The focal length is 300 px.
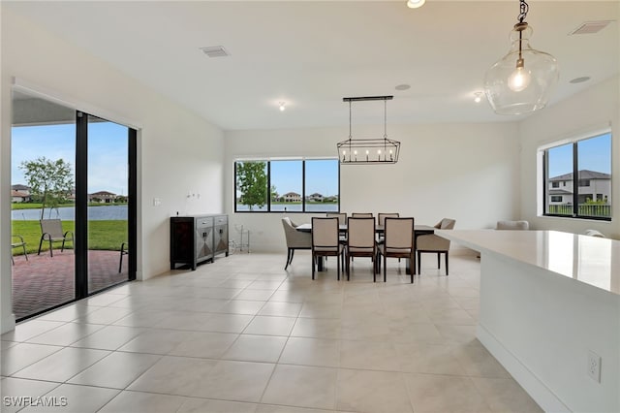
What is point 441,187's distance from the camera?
6656 mm

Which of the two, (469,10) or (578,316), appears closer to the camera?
(578,316)

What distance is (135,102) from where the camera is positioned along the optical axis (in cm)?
425

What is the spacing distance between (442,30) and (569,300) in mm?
2650

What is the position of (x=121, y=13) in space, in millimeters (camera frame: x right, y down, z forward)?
(-1709, -1753, 2682)

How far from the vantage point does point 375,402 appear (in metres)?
1.72

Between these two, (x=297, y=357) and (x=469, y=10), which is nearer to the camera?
(x=297, y=357)

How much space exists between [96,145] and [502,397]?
476cm

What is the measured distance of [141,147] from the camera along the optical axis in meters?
4.43

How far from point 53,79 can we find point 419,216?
21.4 feet

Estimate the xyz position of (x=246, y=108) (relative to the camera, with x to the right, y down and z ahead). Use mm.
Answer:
(-1179, -1827, 5492)

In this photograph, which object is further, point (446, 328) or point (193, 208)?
point (193, 208)

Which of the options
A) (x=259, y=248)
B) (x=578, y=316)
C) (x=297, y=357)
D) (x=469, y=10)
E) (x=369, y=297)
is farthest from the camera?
(x=259, y=248)

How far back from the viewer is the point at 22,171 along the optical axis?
2.92 meters

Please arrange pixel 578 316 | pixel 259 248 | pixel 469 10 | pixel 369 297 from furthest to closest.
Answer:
pixel 259 248
pixel 369 297
pixel 469 10
pixel 578 316

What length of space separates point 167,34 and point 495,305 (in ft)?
12.8

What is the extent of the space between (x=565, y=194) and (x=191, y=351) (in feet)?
21.1

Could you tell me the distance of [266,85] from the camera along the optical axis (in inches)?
173

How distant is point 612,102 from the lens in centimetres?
412

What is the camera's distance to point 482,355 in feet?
7.39

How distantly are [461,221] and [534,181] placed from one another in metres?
1.55

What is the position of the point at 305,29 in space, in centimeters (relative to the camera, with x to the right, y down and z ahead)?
(-4, -175, 292)

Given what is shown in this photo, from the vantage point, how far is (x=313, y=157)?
7012 mm
